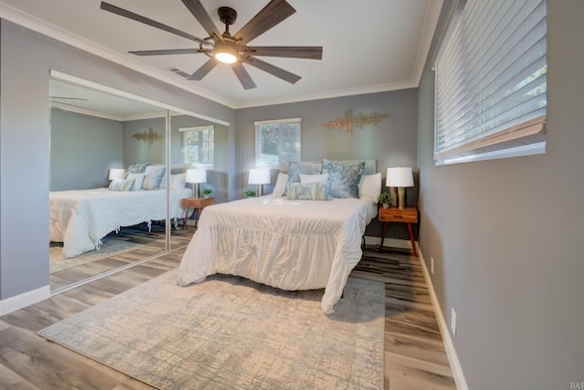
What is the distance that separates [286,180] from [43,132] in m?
2.95

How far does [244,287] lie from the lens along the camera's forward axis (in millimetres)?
2496

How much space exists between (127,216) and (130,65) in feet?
6.40

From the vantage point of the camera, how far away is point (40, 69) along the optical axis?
216cm

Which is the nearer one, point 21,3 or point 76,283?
point 21,3

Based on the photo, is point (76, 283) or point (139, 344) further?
point (76, 283)

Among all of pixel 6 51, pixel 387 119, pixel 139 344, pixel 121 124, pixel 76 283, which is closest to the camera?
pixel 139 344

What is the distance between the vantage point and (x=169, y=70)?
327 cm

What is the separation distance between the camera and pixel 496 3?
3.39 feet

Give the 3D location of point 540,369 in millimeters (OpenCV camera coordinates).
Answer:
(663, 464, 691)

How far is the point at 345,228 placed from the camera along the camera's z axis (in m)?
2.09

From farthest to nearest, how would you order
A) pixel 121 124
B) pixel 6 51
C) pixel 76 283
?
pixel 121 124, pixel 76 283, pixel 6 51

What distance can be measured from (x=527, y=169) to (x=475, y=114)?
25.2 inches

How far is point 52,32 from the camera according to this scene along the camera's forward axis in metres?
2.23

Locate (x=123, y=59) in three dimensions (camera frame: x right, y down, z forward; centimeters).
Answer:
(-197, -159, 284)

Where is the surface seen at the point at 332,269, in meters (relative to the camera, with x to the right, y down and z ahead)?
(0.33, 0.61, 2.07)

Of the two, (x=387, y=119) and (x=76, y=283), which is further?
(x=387, y=119)

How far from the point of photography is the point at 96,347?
1.62m

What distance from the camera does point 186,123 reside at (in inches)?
155

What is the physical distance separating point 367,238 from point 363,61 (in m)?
2.58

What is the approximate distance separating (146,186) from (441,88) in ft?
12.1

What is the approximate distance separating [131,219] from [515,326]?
3990mm

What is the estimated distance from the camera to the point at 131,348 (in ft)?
5.30
